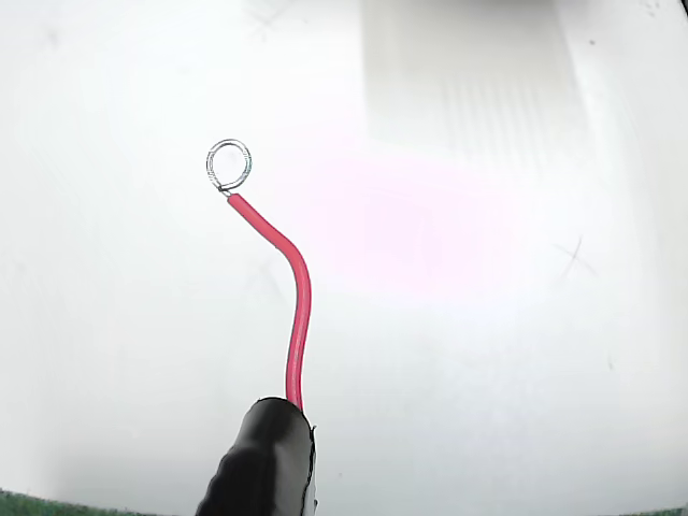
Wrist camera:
[request] Which object, the spot at pixel (340, 47) or the spot at pixel (352, 428), has more distance to the camera? Use a full sentence.
[reply] Of the spot at pixel (340, 47) and the spot at pixel (352, 428), the camera is farther from the spot at pixel (340, 47).
[request] Give the depth of the spot at pixel (631, 423) relative to the camera. Use a full sentence.
[reply] The z-distance from the camera to the spot at pixel (631, 423) is 23.2 centimetres.
[request] What's the length of the vector from the spot at pixel (631, 423) to the spot at pixel (135, 63)? Use a full sentence.
[reply] Going straight from the spot at pixel (631, 423) to the spot at pixel (135, 63) covers 24.6 centimetres.
[request] distance the spot at pixel (396, 376) and the spot at pixel (19, 468)
Reply in plain English.
[reply] Straight-line distance, the spot at pixel (396, 376) to the spot at pixel (19, 468): 13.8 centimetres.
[request] the depth at the spot at pixel (665, 366)? Use a full sentence.
[reply] Judging by eye, the spot at pixel (665, 366) is 24.0 centimetres from the camera.
[request] Please tell me the depth of the spot at pixel (396, 376) as seen from the camera. Use a full sentence.
[reply] Judging by eye, the spot at pixel (396, 376) is 24.1 centimetres from the camera.
[request] Please tell me the depth of the spot at pixel (135, 63) as seen from the camera. Use a full sentence.
[reply] Seen from the camera, the spot at pixel (135, 63) lies at a depth of 29.8 centimetres.
[request] How far from the camera would you say the spot at pixel (19, 468) is? Use a full sentence.
[reply] In this image, the depth of the spot at pixel (19, 468) is roughly 22.5 centimetres.
